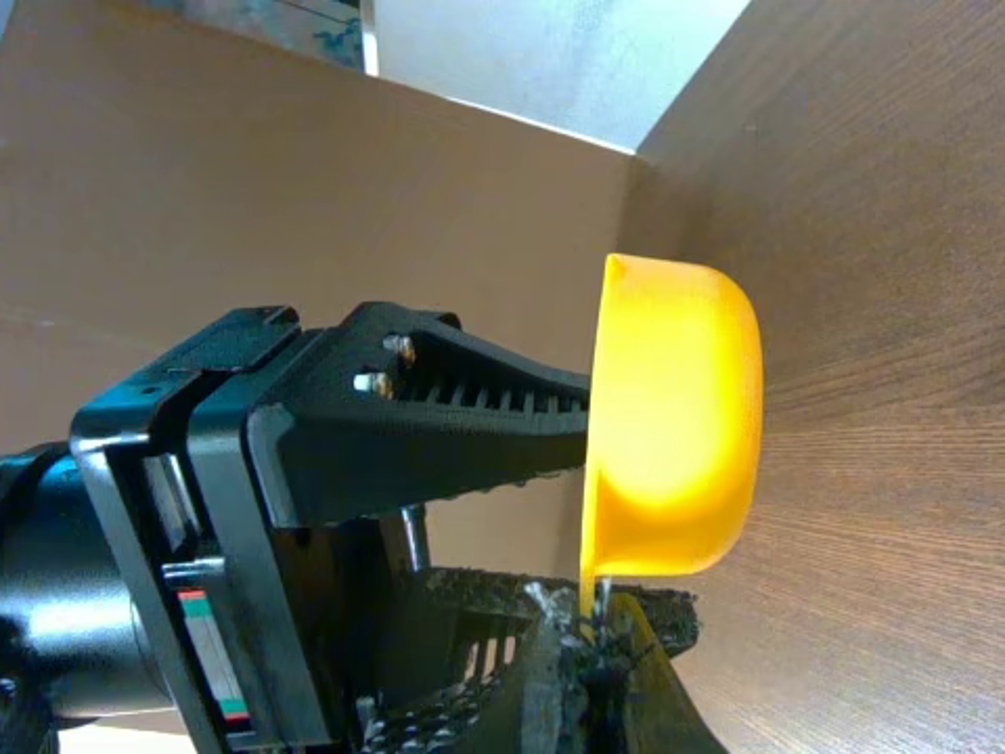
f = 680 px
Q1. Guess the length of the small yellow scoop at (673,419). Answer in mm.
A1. Around 44mm long.

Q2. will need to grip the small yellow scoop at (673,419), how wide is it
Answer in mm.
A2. Maybe 24mm.

